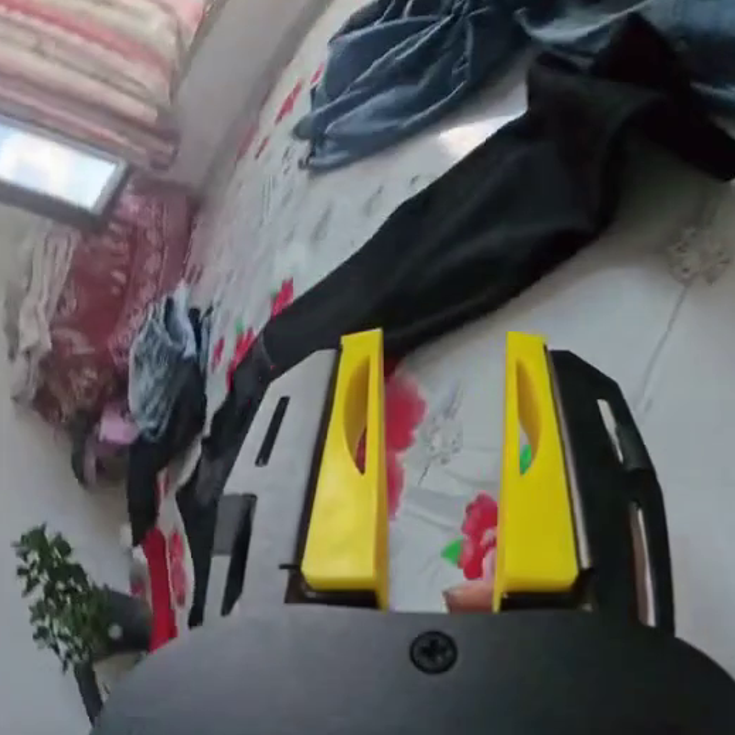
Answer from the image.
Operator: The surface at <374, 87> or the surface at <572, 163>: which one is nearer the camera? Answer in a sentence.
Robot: In the comparison between the surface at <374, 87> and the surface at <572, 163>, the closer to the camera is the surface at <572, 163>.
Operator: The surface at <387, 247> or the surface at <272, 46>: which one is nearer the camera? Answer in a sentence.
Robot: In the comparison between the surface at <387, 247> and the surface at <272, 46>, the closer to the camera is the surface at <387, 247>.
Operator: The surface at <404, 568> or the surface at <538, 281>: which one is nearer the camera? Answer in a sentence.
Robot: In the comparison between the surface at <404, 568> and the surface at <538, 281>, the closer to the camera is the surface at <538, 281>.
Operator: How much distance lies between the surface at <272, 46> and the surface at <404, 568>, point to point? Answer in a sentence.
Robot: The straight-line distance between the surface at <272, 46> and the surface at <404, 568> is 158 cm.
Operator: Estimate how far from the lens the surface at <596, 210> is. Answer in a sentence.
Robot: From where the picture was taken, the surface at <596, 210> is about 18 cm away.
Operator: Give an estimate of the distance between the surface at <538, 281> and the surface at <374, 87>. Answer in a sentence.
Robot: The distance of the surface at <538, 281> from the surface at <374, 87> is about 34 cm.
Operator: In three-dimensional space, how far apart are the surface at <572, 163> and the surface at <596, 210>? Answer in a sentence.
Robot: The real-world distance between the surface at <572, 163> and the surface at <596, 210> is approximately 4 cm.
